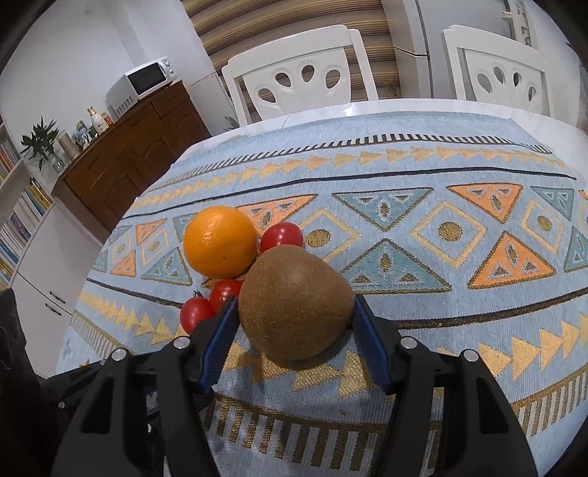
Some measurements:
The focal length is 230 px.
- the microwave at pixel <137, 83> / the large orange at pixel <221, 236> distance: 158.5 cm.
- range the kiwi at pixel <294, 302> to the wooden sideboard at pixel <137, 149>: 140.0 cm.
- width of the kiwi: 5.5 cm.
